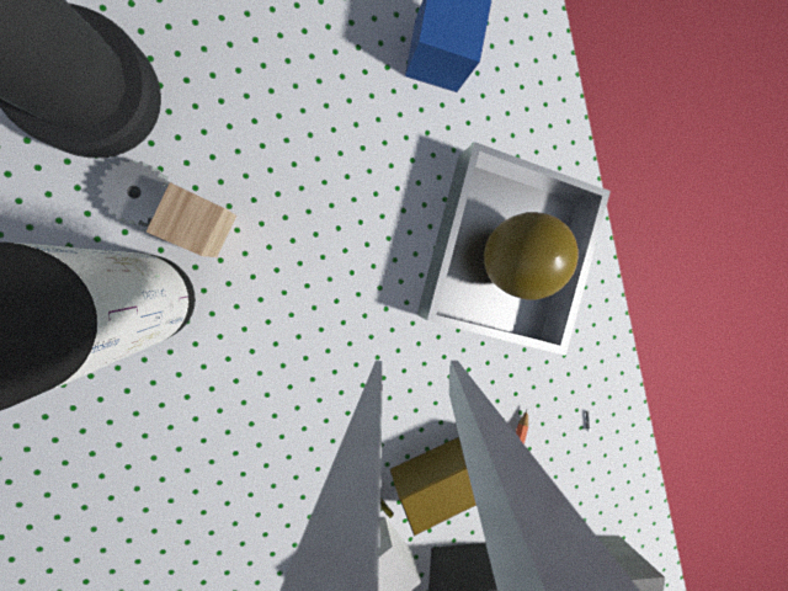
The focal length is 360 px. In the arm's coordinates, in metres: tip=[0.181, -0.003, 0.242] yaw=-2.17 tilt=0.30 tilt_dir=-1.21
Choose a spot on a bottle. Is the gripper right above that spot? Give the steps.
Bottle: at (81, 312)
Spot straight below the gripper: (366, 318)
Gap right in the image: about -0.128 m
Gap up in the image: about 0.023 m
Image right, in the arm's axes = (cos(yaw), sin(yaw)) = (cos(-2.17), sin(-2.17)) = (-0.564, -0.826)
Image up, in the arm's axes = (-sin(yaw), cos(yaw)) = (0.826, -0.564)
Move = gap right * image right + gap up * image up = -0.128 * (-0.564, -0.826) + 0.023 * (0.826, -0.564) = (0.091, 0.093) m
Target = tip + move = (0.181, -0.003) + (0.091, 0.093) = (0.272, 0.090) m
Length of the move = sqrt(0.091^2 + 0.093^2) = 0.130 m
Lined up (within 0.02 m)? 0.130 >= 0.02, so no
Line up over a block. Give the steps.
Block: at (434, 486)
Spot straight below the gripper: (366, 318)
Gap right in the image: about 0.045 m
Gap up in the image: about -0.122 m
Image right, in the arm's axes = (cos(yaw), sin(yaw)) = (cos(-2.17), sin(-2.17)) = (-0.564, -0.826)
Image up, in the arm's axes = (-sin(yaw), cos(yaw)) = (0.826, -0.564)
Move = gap right * image right + gap up * image up = 0.045 * (-0.564, -0.826) + (-0.122) * (0.826, -0.564) = (-0.126, 0.032) m
Target = tip + move = (0.181, -0.003) + (-0.126, 0.032) = (0.055, 0.029) m
Length of the move = sqrt((-0.126)^2 + 0.032^2) = 0.130 m
Already lined up (within 0.02 m)? 0.130 >= 0.02, so no
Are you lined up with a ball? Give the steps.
Ball: at (531, 255)
Spot straight below the gripper: (366, 318)
Gap right in the image: about 0.105 m
Gap up in the image: about 0.049 m
Image right, in the arm's axes = (cos(yaw), sin(yaw)) = (cos(-2.17), sin(-2.17)) = (-0.564, -0.826)
Image up, in the arm's axes = (-sin(yaw), cos(yaw)) = (0.826, -0.564)
Move = gap right * image right + gap up * image up = 0.105 * (-0.564, -0.826) + 0.049 * (0.826, -0.564) = (-0.019, -0.114) m
Target = tip + move = (0.181, -0.003) + (-0.019, -0.114) = (0.162, -0.117) m
Length of the move = sqrt((-0.019)^2 + (-0.114)^2) = 0.116 m
Lined up (within 0.02 m)? 0.116 >= 0.02, so no
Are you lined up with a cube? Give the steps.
Cube: at (447, 42)
Spot straight below the gripper: (366, 318)
Gap right in the image: about 0.051 m
Gap up in the image: about 0.193 m
Image right, in the arm's axes = (cos(yaw), sin(yaw)) = (cos(-2.17), sin(-2.17)) = (-0.564, -0.826)
Image up, in the arm's axes = (-sin(yaw), cos(yaw)) = (0.826, -0.564)
Move = gap right * image right + gap up * image up = 0.051 * (-0.564, -0.826) + 0.193 * (0.826, -0.564) = (0.131, -0.151) m
Target = tip + move = (0.181, -0.003) + (0.131, -0.151) = (0.312, -0.154) m
Length of the move = sqrt(0.131^2 + (-0.151)^2) = 0.200 m
Lined up (within 0.02 m)? 0.200 >= 0.02, so no
